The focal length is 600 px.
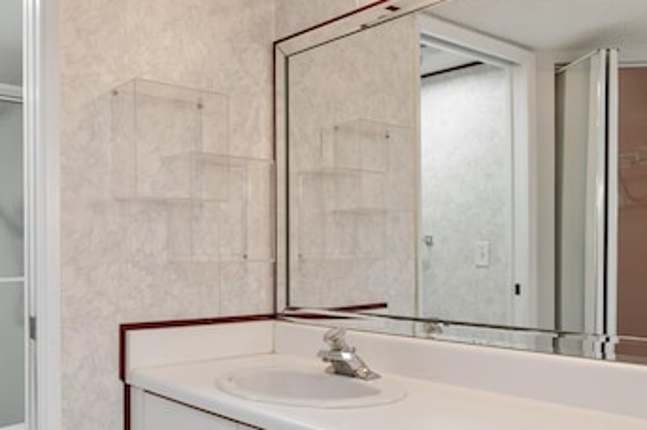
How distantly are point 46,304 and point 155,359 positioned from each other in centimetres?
38

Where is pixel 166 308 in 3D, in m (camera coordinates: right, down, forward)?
(-0.49, 0.29, 1.82)

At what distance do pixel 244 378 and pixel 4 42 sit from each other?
2130 millimetres

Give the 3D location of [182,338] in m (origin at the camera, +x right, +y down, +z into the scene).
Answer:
(-0.45, 0.39, 1.84)

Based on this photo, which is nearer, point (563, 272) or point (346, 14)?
point (563, 272)

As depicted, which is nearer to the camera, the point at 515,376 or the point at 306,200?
the point at 515,376

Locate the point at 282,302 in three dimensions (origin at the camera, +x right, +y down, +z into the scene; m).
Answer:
(-0.15, 0.31, 2.12)

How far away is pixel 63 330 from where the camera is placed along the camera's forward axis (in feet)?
5.18

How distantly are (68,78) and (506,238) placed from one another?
1.25 meters

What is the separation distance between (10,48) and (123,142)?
5.18 feet

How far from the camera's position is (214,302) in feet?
6.42

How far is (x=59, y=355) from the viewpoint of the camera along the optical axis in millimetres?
1564

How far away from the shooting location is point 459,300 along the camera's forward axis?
1680 millimetres

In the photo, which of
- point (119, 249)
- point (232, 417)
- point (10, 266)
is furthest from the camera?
point (10, 266)

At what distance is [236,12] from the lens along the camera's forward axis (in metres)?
2.09

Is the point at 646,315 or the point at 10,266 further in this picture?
the point at 10,266

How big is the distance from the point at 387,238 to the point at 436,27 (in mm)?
609

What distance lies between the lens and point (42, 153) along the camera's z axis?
5.16ft

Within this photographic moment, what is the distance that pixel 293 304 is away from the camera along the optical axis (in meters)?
2.10

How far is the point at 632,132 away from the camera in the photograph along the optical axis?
140 centimetres

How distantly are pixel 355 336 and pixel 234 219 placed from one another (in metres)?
0.56

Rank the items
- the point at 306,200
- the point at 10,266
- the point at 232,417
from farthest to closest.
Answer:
1. the point at 10,266
2. the point at 306,200
3. the point at 232,417

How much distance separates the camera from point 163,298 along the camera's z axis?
1.81 metres
